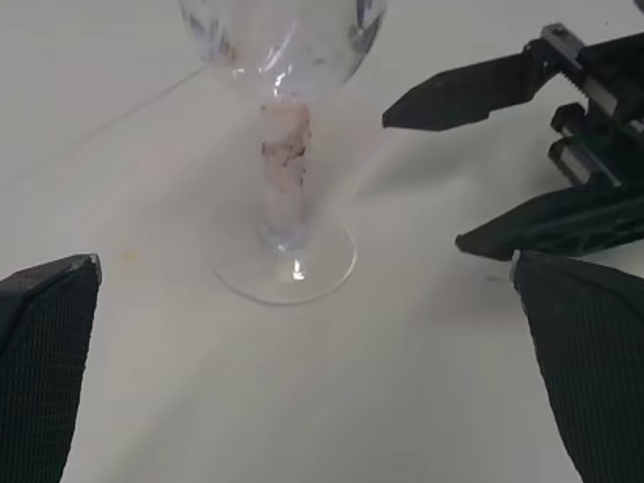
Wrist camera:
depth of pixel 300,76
Somewhere near 19.4cm.
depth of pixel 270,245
Somewhere near 28.7cm.
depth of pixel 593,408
Somewhere near 8.5cm.
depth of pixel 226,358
Somewhere near 24.2cm.
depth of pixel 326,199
Somewhere near 31.2cm.
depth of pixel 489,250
Somewhere near 23.8cm.
